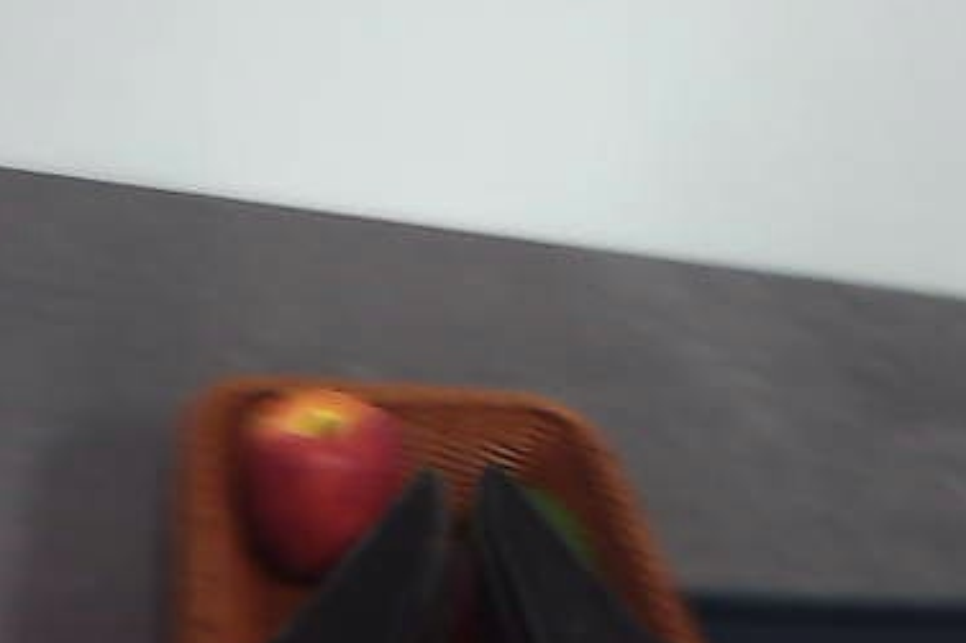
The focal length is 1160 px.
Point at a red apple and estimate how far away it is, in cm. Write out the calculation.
Location: (319, 477)
Edge pixels: (247, 533), (371, 403)
Span in the image = sqrt((371 - 247)^2 + (533 - 403)^2) = 180 px
True span: about 7.2 cm
Distance from the camera = focal length * true span / span in the image = 1160 * 7.2 / 180 = 46.4 cm
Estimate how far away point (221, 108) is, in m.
0.77
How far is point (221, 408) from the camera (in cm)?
49.7
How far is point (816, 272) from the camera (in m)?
0.94
